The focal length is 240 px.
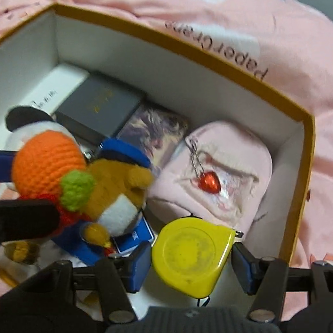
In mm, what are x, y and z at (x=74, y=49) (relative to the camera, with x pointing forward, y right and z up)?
(248, -112, 140)

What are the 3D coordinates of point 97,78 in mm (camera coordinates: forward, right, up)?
(260, -82, 104)

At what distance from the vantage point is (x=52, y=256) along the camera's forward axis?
150 millimetres

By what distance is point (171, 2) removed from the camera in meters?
0.350

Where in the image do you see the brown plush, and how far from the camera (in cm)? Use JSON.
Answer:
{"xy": [113, 195], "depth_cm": 16.3}

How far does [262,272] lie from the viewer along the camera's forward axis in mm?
91

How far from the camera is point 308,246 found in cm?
21.0

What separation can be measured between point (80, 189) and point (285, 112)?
18.3 cm

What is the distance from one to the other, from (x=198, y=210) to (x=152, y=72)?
0.145 m

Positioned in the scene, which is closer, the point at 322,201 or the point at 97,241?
the point at 97,241

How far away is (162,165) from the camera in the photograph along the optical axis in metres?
0.234

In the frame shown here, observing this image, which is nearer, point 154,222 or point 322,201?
point 154,222

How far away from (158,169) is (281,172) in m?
0.115

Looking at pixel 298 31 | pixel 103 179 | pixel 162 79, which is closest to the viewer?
pixel 103 179

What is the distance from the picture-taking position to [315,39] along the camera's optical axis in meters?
0.298

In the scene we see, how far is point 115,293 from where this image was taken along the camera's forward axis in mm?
66

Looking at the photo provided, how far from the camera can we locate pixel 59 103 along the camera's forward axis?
23.9 centimetres

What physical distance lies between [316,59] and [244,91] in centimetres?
19.2

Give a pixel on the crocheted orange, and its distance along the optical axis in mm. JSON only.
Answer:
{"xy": [46, 166], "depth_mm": 103}
